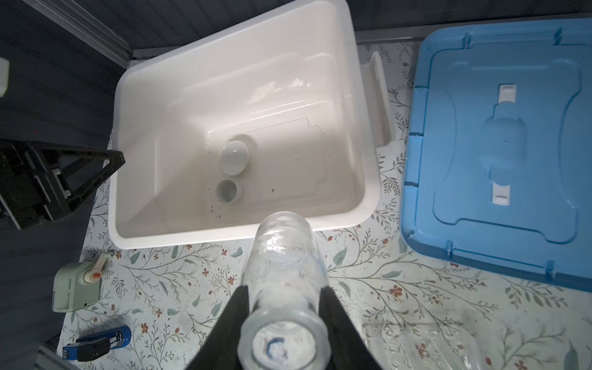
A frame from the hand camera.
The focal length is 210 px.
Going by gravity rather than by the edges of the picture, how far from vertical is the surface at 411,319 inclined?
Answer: 90°
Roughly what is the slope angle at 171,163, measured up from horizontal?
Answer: 82°
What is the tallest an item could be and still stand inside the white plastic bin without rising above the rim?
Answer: 16.6 centimeters
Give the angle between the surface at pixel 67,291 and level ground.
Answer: 11°
